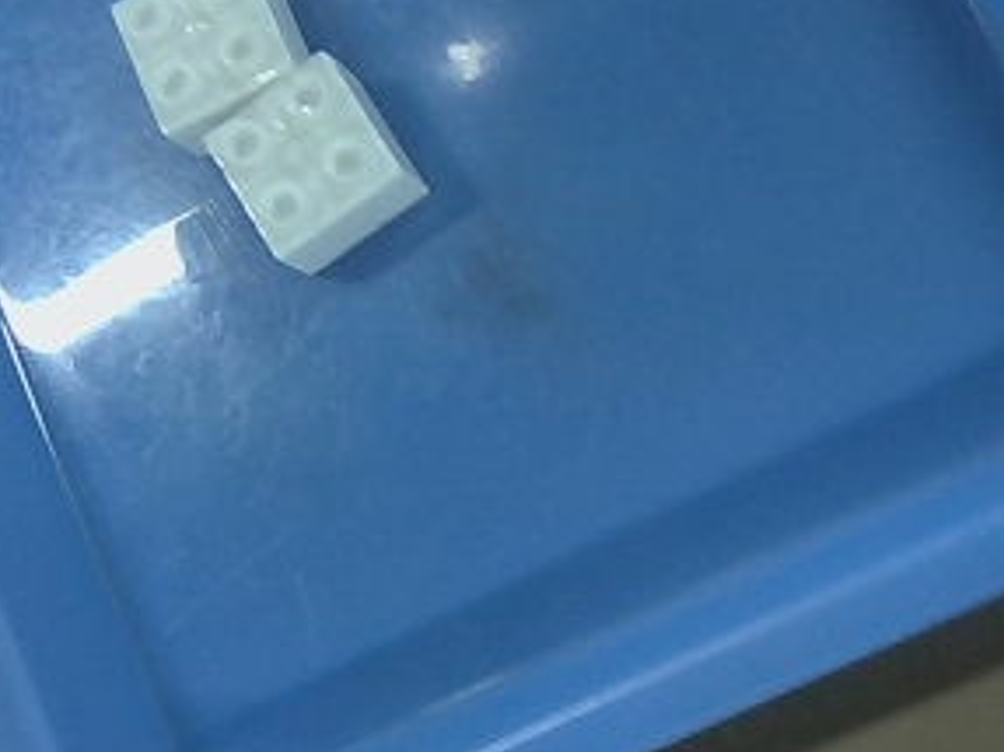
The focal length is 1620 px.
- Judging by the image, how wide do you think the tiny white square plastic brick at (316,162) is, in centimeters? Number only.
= 3.3
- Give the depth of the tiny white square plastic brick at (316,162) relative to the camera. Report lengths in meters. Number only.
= 0.332
